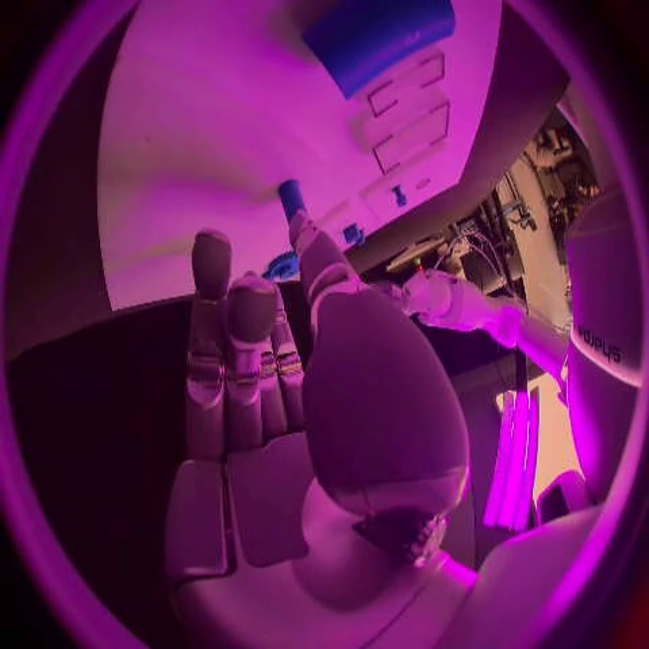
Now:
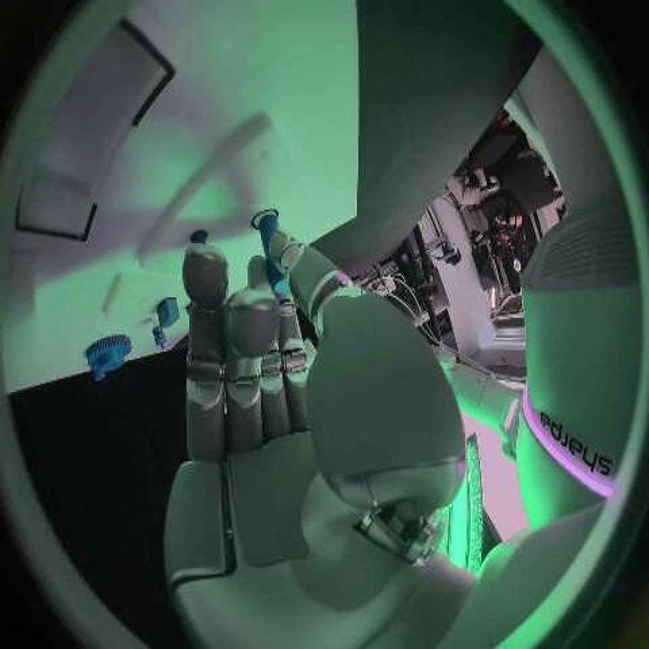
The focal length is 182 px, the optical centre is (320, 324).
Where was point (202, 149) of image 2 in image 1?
[419, 149]
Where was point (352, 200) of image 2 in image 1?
[458, 173]
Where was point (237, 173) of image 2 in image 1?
[424, 160]
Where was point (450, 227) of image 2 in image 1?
[527, 190]
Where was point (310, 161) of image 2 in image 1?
[448, 155]
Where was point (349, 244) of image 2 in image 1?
[447, 201]
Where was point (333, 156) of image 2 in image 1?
[458, 153]
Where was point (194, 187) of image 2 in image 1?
[408, 163]
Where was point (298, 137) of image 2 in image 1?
[448, 146]
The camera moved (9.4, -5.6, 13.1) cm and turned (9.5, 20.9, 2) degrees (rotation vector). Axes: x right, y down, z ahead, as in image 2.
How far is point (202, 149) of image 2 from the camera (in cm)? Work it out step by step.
Match in image 1: (419, 149)
Lens distortion: too large to triangulate
Estimated depth ≈ 6.1 cm
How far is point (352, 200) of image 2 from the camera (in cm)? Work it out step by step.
Match in image 1: (458, 173)
Lens distortion: too large to triangulate
Estimated depth ≈ 18.5 cm
